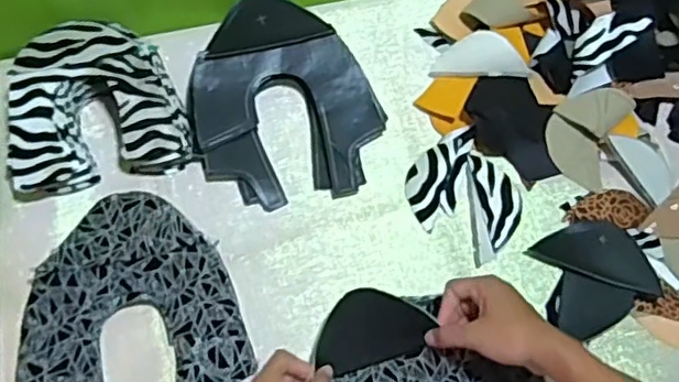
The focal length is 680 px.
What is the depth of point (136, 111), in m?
0.663
